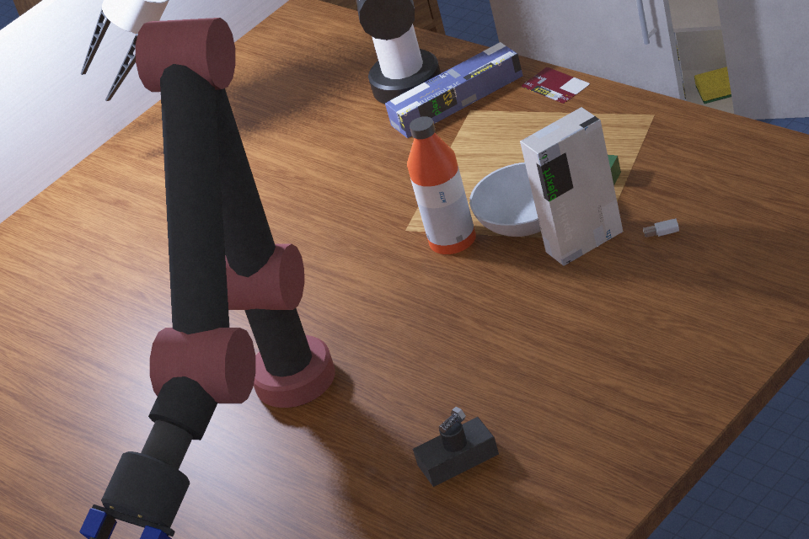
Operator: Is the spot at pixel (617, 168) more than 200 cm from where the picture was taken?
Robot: yes
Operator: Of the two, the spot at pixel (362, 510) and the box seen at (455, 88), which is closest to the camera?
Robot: spot at pixel (362, 510)
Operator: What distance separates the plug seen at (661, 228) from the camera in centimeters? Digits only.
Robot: 249
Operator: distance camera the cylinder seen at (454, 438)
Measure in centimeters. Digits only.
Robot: 222
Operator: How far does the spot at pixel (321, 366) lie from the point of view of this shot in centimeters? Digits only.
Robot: 240
